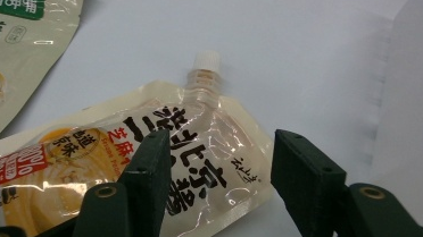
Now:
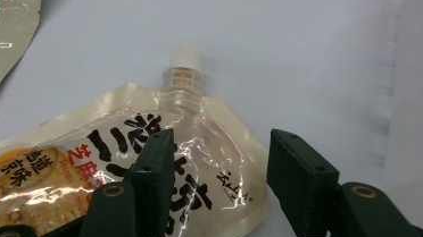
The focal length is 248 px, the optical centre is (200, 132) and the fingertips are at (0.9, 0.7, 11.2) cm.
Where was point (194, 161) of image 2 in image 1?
[211, 149]
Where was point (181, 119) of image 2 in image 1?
[202, 113]
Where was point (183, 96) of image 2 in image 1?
[204, 94]
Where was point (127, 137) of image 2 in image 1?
[156, 125]
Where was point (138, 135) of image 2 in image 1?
[165, 124]
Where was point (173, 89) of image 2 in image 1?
[196, 87]
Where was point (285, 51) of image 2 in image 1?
[291, 63]
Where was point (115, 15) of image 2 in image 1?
[145, 22]
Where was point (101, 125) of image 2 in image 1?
[134, 113]
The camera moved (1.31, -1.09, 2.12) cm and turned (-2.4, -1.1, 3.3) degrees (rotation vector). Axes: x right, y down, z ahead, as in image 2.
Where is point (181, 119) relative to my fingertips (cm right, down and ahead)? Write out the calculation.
Same point in image 1: (202, 113)
Lens distortion: small
Corrected for the turn = (202, 113) rotated by (2.4, 1.1, -3.3) degrees = (205, 102)
Disparity in x = 205 - 181 = 24 px
Pixels from centre = 205 - 200 = 5 px
Depth = (focal length × move right - pixels from centre × move ahead) / disparity = (248 × 1.31 - 5 × 2.12) / 24 = (324.88 - 10.6) / 24 = 314.28 / 24 = 13.1 cm
Right of the camera = (x - centre x) × depth / focal length = (181 - 200) × 13.1 / 248 = -1.0 cm
Down from the camera = (y - centre y) × depth / focal length = (119 - 132) × 13.1 / 248 = -0.7 cm
From the fingertips = (right, down, depth) - fingertips = (-1.0, -0.7, 13.1) - (0.9, 0.7, 11.2) = (-1.9, -1.4, 1.9) cm
Between the fingers? no
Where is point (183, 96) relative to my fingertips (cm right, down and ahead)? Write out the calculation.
Same point in image 1: (204, 94)
Lens distortion: small
Corrected for the turn = (204, 94) rotated by (2.4, 1.1, -3.3) degrees = (206, 83)
Disparity in x = 206 - 183 = 23 px
Pixels from centre = 206 - 200 = 6 px
Depth = (focal length × move right - pixels from centre × move ahead) / disparity = (248 × 1.31 - 6 × 2.12) / 23 = (324.88 - 12.72) / 23 = 312.16 / 23 = 13.6 cm
Right of the camera = (x - centre x) × depth / focal length = (183 - 200) × 13.6 / 248 = -0.9 cm
Down from the camera = (y - centre y) × depth / focal length = (96 - 132) × 13.6 / 248 = -2.0 cm
From the fingertips = (right, down, depth) - fingertips = (-0.9, -2.0, 13.6) - (0.9, 0.7, 11.2) = (-1.8, -2.7, 2.4) cm
Between the fingers? no
